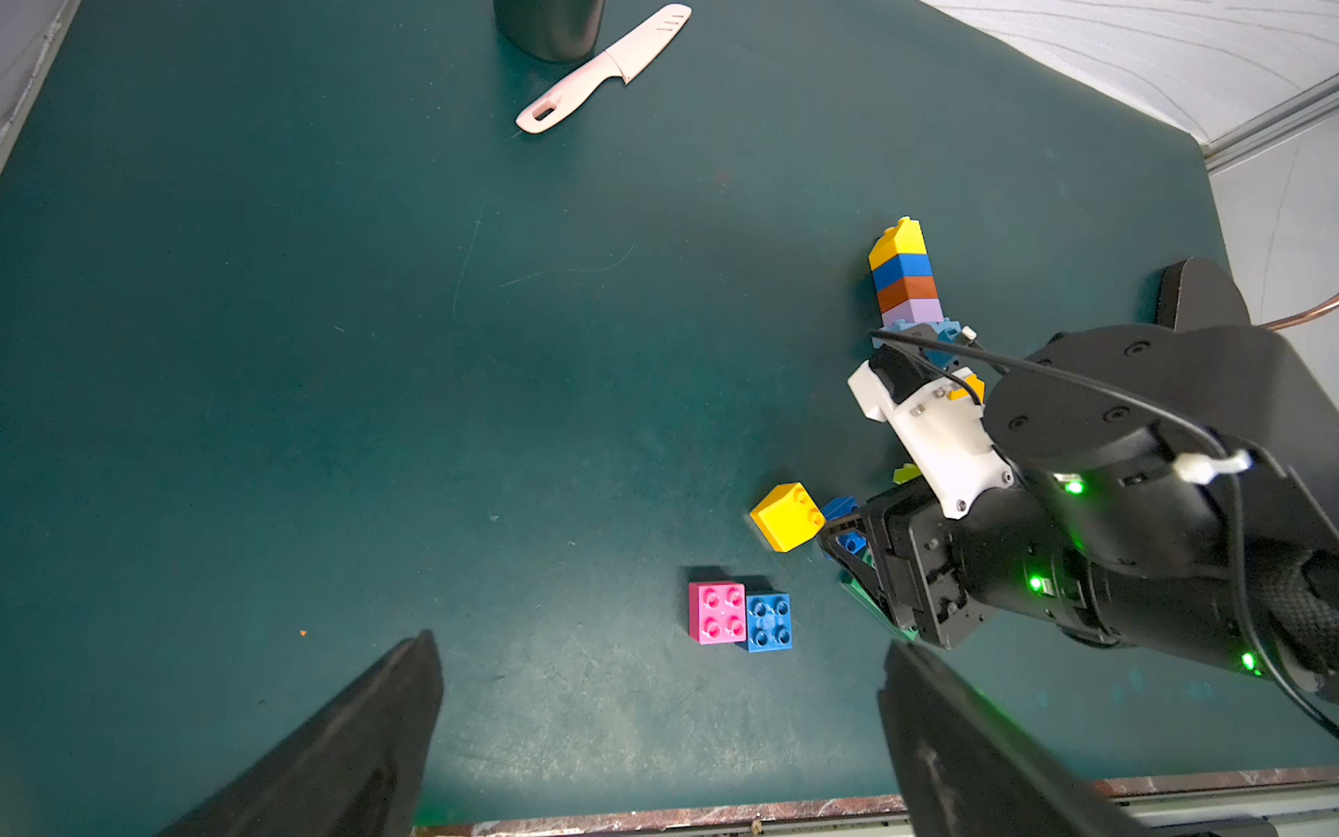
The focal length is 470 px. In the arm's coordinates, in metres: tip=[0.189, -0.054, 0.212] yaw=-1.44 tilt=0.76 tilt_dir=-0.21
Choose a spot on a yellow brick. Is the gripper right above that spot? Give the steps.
Yellow brick: pixel (788, 518)
Where the gripper would land: (563, 576)
Offset right in the picture: about 0.143 m
Offset up in the picture: about 0.033 m
Picture right, in the arm's axes = (cos(yaw), sin(yaw)) = (cos(-1.44), sin(-1.44)) = (0.130, -0.991)
Picture up, in the arm's axes = (-sin(yaw), cos(yaw)) = (0.991, 0.130)
Move = offset right * picture right + offset up * picture up = 0.143 * (0.130, -0.991) + 0.033 * (0.991, 0.130) = (0.051, -0.137) m
Target = tip + move = (0.189, -0.054) + (0.051, -0.137) = (0.240, -0.191) m
Length of the move = sqrt(0.051^2 + (-0.137)^2) = 0.146 m
Lined up (within 0.02 m)? 0.146 >= 0.02, so no
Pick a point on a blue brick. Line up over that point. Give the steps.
Blue brick: pixel (769, 605)
Where the gripper would land: (563, 576)
Offset right in the picture: about 0.134 m
Offset up in the picture: about -0.020 m
Picture right, in the arm's axes = (cos(yaw), sin(yaw)) = (cos(-1.44), sin(-1.44)) = (0.130, -0.991)
Picture up, in the arm's axes = (-sin(yaw), cos(yaw)) = (0.991, 0.130)
Move = offset right * picture right + offset up * picture up = 0.134 * (0.130, -0.991) + (-0.020) * (0.991, 0.130) = (-0.002, -0.135) m
Target = tip + move = (0.189, -0.054) + (-0.002, -0.135) = (0.187, -0.189) m
Length of the move = sqrt((-0.002)^2 + (-0.135)^2) = 0.135 m
Lined up to begin with (within 0.02 m)? 0.135 >= 0.02, so no
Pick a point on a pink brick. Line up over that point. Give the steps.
Pink brick: pixel (718, 620)
Where the gripper would land: (563, 576)
Offset right in the picture: about 0.095 m
Offset up in the picture: about -0.026 m
Picture right, in the arm's axes = (cos(yaw), sin(yaw)) = (cos(-1.44), sin(-1.44)) = (0.130, -0.991)
Picture up, in the arm's axes = (-sin(yaw), cos(yaw)) = (0.991, 0.130)
Move = offset right * picture right + offset up * picture up = 0.095 * (0.130, -0.991) + (-0.026) * (0.991, 0.130) = (-0.013, -0.098) m
Target = tip + move = (0.189, -0.054) + (-0.013, -0.098) = (0.176, -0.152) m
Length of the move = sqrt((-0.013)^2 + (-0.098)^2) = 0.099 m
Lined up to begin with (within 0.02 m)? 0.099 >= 0.02, so no
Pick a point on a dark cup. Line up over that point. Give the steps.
Dark cup: pixel (551, 27)
Where the gripper would land: (563, 576)
Offset right in the picture: about -0.027 m
Offset up in the picture: about 0.347 m
Picture right, in the arm's axes = (cos(yaw), sin(yaw)) = (cos(-1.44), sin(-1.44)) = (0.130, -0.991)
Picture up, in the arm's axes = (-sin(yaw), cos(yaw)) = (0.991, 0.130)
Move = offset right * picture right + offset up * picture up = -0.027 * (0.130, -0.991) + 0.347 * (0.991, 0.130) = (0.340, 0.072) m
Target = tip + move = (0.189, -0.054) + (0.340, 0.072) = (0.529, 0.018) m
Length of the move = sqrt(0.340^2 + 0.072^2) = 0.348 m
Lined up to begin with (within 0.02 m)? 0.348 >= 0.02, so no
